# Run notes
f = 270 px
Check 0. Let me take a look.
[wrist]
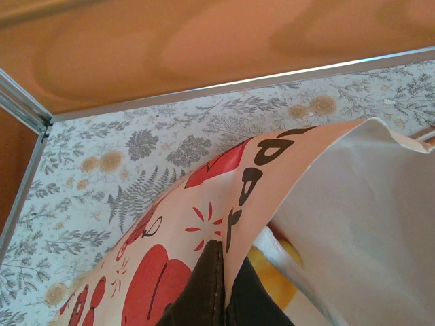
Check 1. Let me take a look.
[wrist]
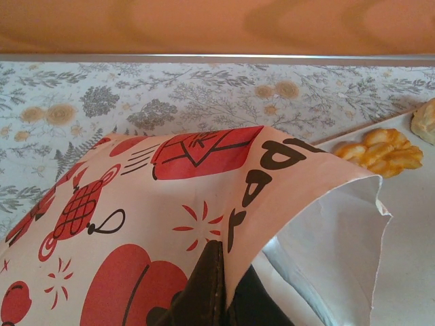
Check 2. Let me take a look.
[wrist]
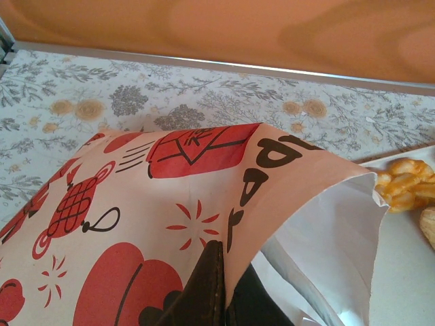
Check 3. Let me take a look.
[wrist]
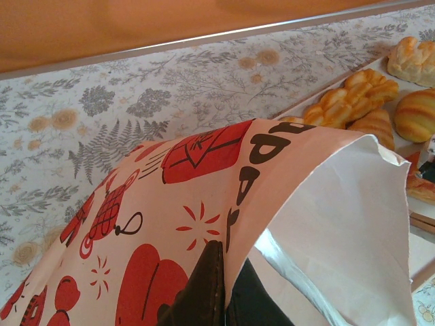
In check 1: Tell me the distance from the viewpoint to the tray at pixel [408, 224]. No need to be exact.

about 34 cm

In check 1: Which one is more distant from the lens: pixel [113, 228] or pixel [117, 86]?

pixel [117, 86]

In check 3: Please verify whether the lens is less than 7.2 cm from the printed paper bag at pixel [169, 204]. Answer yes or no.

no

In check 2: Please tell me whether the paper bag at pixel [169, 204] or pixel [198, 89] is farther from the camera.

pixel [198, 89]

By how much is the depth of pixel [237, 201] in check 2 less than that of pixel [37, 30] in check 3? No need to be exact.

34 cm

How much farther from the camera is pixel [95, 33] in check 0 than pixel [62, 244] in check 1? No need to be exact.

26 cm

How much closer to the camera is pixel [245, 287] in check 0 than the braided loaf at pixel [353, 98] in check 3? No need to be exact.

33 cm

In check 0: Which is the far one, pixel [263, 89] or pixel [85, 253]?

pixel [263, 89]

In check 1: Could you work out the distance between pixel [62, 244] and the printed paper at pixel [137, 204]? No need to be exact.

about 5 cm

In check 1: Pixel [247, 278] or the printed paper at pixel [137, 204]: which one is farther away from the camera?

the printed paper at pixel [137, 204]

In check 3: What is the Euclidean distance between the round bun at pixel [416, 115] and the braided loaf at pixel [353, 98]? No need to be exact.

about 8 cm

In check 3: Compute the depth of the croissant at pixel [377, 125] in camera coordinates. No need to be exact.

about 35 cm

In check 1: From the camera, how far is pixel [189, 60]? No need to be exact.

about 47 cm

